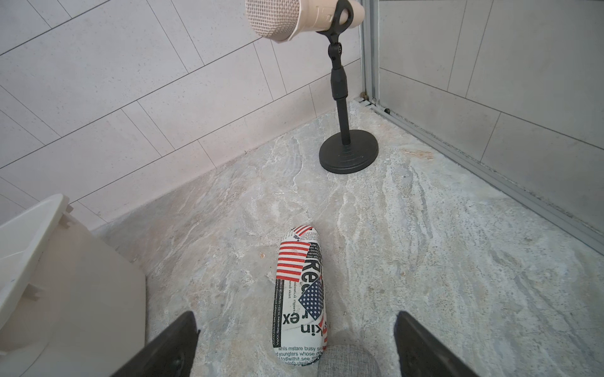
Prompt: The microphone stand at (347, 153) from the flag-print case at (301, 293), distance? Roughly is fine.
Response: 26 cm

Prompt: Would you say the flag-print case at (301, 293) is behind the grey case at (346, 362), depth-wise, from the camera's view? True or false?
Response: true

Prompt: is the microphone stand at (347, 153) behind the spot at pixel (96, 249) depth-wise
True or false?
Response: true

